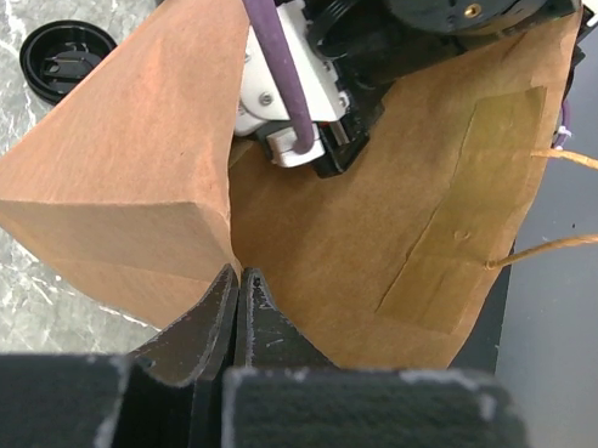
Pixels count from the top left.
Of the surface at <71, 294> and the surface at <587, 226>, the camera is farther from the surface at <587, 226>.
Between the surface at <449, 89> and the surface at <181, 141>, the one lying at greater depth is the surface at <449, 89>.
Measured from the camera, the farther of the surface at <148, 226> and the surface at <6, 11> is the surface at <6, 11>.
The Euclidean distance from the surface at <449, 89> to the surface at <6, 11> measures 0.461m.
From the viewpoint of this photo, the surface at <554, 363> is 0.446m away.
The surface at <71, 294> lies at a distance from the surface at <587, 226> of about 0.507m.
